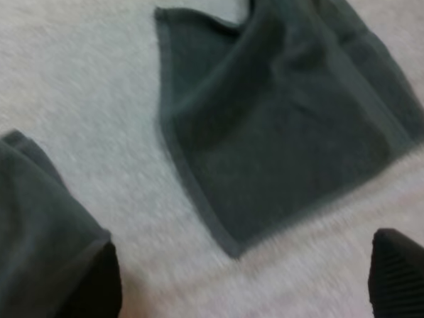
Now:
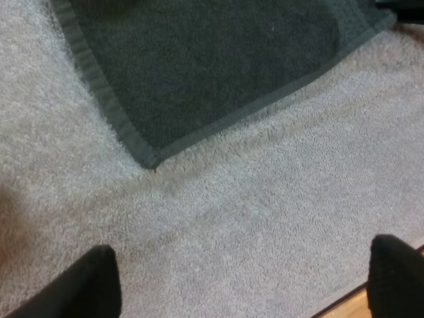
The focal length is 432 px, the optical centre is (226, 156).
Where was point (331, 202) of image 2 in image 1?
hidden
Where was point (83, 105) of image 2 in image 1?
[187, 212]
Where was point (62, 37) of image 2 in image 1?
[173, 166]
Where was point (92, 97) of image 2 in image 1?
[193, 206]
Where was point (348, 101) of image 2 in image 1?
[402, 197]
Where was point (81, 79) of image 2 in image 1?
[185, 193]
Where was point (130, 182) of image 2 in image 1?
[221, 270]
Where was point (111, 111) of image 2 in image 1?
[206, 215]
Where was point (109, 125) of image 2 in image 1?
[205, 226]
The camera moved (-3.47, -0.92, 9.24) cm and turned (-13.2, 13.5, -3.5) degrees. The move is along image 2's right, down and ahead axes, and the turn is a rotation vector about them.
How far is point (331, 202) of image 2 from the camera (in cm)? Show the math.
Match in image 1: hidden, so can't triangulate
Depth by eye ≈ 35.6 cm
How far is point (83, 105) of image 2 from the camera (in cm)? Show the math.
Match in image 1: (187, 212)
Lens distortion: small
Without the rotation = (187, 212) rotated by (13.2, -13.5, 3.5) degrees = (80, 106)
Disparity in x = 80 - 83 = -3 px, too small to triangulate
Depth by eye ≈ 30.5 cm
